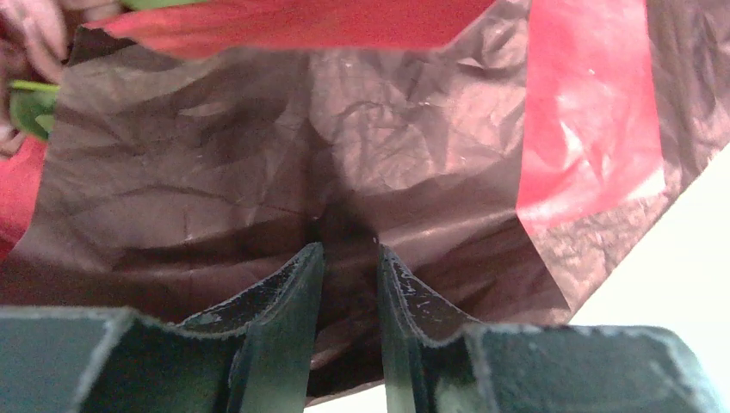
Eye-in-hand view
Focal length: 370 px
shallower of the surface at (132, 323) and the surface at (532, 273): surface at (132, 323)
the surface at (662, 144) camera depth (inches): 6
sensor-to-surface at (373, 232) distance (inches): 6
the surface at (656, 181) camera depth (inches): 6
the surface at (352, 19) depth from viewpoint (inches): 5
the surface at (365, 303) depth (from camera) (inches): 6
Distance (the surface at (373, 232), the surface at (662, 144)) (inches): 5
